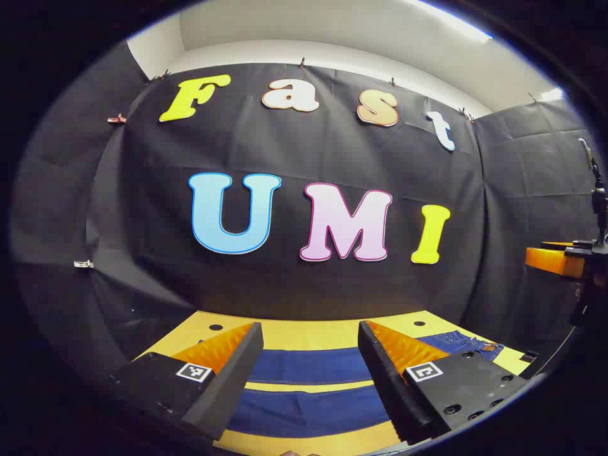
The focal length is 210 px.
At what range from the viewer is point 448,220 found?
78.0 cm

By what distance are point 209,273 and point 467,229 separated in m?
1.202

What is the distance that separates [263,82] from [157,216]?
81.2cm

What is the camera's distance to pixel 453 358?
0.191 ft

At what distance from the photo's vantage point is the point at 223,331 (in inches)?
23.90

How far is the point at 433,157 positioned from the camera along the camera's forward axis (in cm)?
76.4

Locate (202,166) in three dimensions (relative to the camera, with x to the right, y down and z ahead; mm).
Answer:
(-383, -265, 667)

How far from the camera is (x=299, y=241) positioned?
0.716 meters

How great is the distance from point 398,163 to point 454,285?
73.8 cm

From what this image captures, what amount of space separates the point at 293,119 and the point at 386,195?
0.507 m

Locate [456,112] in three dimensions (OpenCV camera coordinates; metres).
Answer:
(0.922, -0.820, 0.775)

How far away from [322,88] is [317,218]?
681 mm

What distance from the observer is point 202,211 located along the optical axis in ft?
2.169

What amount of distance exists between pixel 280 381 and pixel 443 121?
4.693ft

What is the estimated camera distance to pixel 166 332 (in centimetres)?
61.3

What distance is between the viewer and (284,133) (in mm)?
700

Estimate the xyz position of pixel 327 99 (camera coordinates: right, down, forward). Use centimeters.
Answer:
(9.7, -64.1, 71.5)

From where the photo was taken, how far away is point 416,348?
8.7 centimetres
